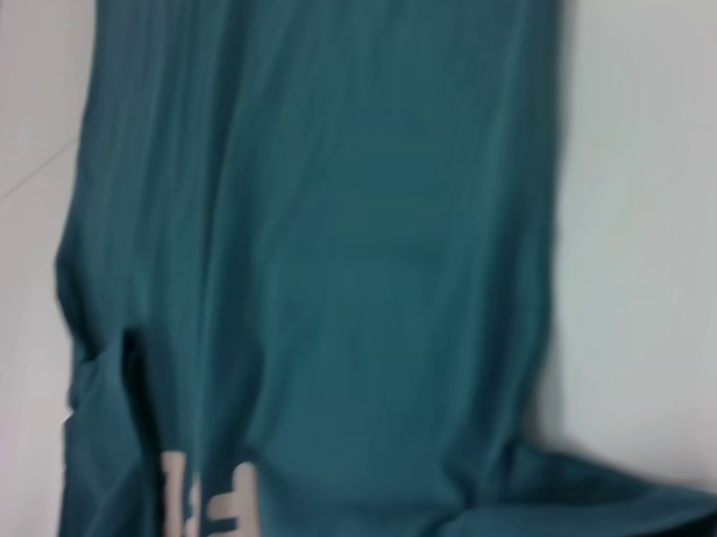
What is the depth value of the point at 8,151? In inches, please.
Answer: roughly 33.4 inches
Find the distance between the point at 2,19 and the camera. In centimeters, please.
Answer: roughly 97.9 centimeters
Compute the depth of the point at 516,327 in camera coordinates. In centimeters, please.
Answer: roughly 27.8 centimeters
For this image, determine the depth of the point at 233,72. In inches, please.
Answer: roughly 18.3 inches
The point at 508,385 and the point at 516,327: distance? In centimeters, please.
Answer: roughly 2.3 centimeters
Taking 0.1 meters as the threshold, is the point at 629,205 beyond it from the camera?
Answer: yes
